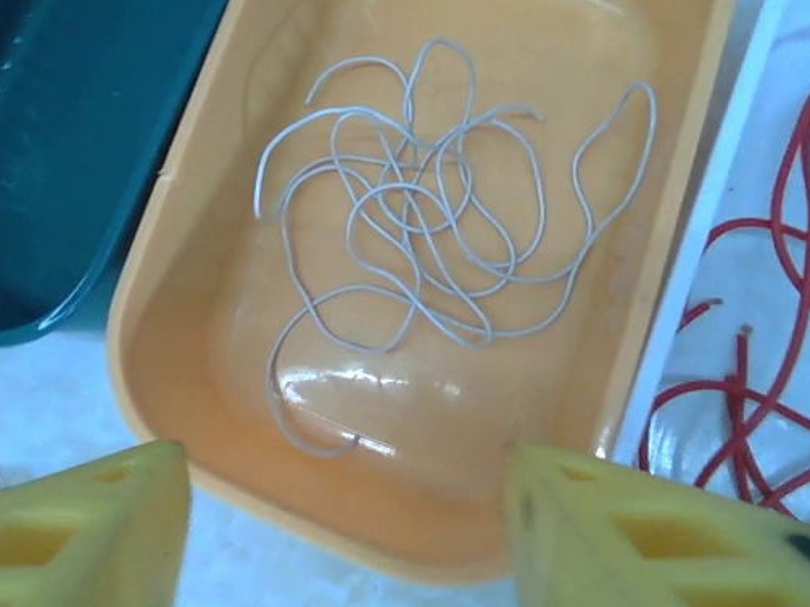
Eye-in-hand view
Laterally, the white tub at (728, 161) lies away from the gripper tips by 111 mm to the right.
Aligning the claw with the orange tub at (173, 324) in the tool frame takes 64 mm to the left and 64 mm down.
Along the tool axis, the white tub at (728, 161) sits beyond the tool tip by 102 mm.
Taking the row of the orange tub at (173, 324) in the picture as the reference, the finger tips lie below it.
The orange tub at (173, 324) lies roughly 162 mm from the fingertips.
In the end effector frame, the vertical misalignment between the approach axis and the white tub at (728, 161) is 13 mm up.
